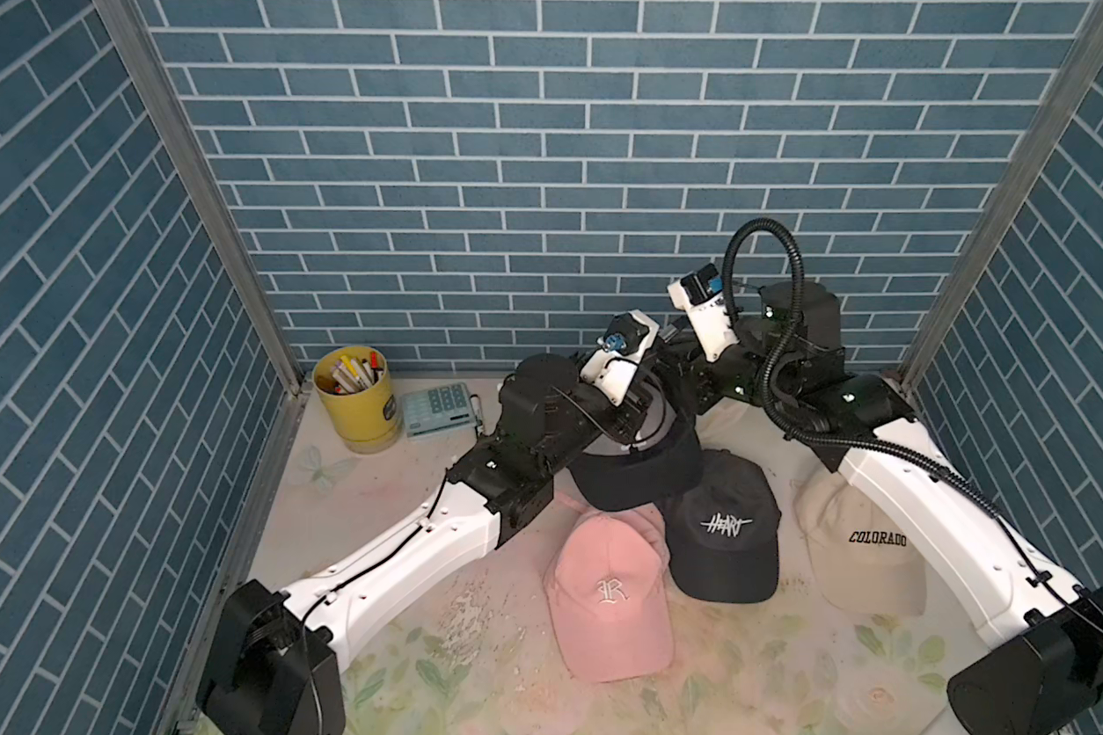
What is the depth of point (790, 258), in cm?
53.1
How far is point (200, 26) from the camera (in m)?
0.809
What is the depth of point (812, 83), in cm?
86.2
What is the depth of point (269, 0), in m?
0.789
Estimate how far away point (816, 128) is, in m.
0.908
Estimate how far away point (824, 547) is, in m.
0.987
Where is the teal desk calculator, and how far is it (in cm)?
(427, 411), 114.9 cm
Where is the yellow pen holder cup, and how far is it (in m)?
(354, 384), 1.078 m
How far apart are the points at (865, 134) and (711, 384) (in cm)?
51.8
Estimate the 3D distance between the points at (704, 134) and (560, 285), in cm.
33.4
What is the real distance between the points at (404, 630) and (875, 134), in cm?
96.3
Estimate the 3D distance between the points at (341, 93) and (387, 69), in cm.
7.3
